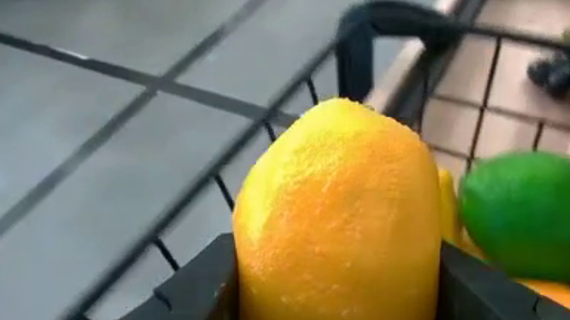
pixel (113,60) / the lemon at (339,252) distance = 2.310m
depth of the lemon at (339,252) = 0.082m
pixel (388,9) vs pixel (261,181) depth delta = 0.285m
